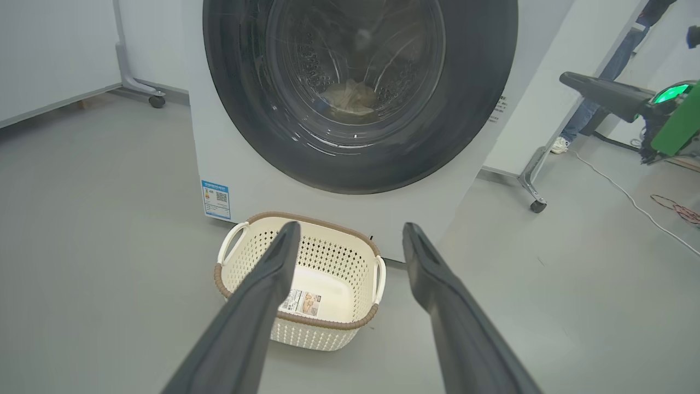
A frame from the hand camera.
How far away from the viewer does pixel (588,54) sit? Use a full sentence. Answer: The distance between the camera and pixel (588,54) comes out to 38.3 inches.
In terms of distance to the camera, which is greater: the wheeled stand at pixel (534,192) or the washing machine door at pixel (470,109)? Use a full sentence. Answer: Between the wheeled stand at pixel (534,192) and the washing machine door at pixel (470,109), the object deeper in the scene is the wheeled stand.
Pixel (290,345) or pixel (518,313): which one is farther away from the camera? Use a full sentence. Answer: Of pixel (290,345) and pixel (518,313), the one sitting further away is pixel (518,313).
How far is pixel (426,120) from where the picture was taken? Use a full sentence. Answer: From the viewpoint of this photo, pixel (426,120) is 18.7 inches away.
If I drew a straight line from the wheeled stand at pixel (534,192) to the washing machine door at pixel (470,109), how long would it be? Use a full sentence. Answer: The segment joining the wheeled stand at pixel (534,192) and the washing machine door at pixel (470,109) has a length of 39.6 inches.
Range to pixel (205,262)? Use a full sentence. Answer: The depth of pixel (205,262) is 24.2 inches.
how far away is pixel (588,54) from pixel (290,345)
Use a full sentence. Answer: Measured in 3D, the distance from pixel (290,345) to pixel (588,54) is 54.9 inches.
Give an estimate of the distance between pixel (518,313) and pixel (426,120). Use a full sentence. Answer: The distance separating pixel (518,313) and pixel (426,120) is roughly 23.2 inches.
